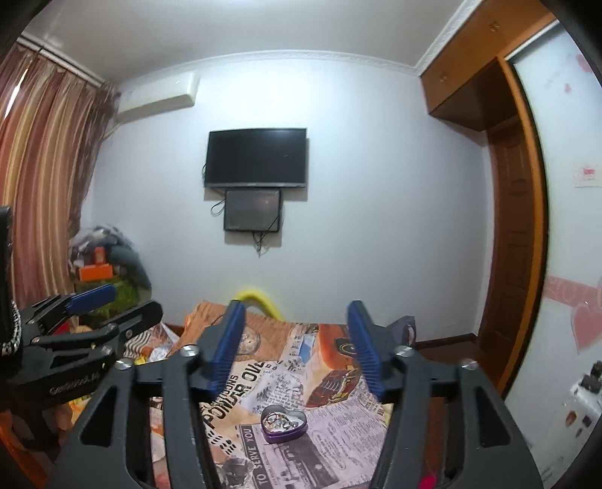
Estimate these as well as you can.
**Next: the tin near (284, 423) or the surface at (411, 67), which is closer to the camera? Use a full sentence.**
Checking the tin near (284, 423) against the surface at (411, 67), the one with less depth is the tin near (284, 423).

**Guess how far the surface at (287, 87) is from the lens. Use a full sentence.**
The camera sees the surface at (287, 87) at a depth of 151 centimeters.

**What's the distance between the surface at (231, 97) and the tin near (284, 423)? Use a full sentence.**
Between the surface at (231, 97) and the tin near (284, 423), the distance is 200 centimeters.

**How far away does the surface at (363, 96) sit from the point where this was shot? Tell me briefly.**
The surface at (363, 96) sits 150 centimeters from the camera.

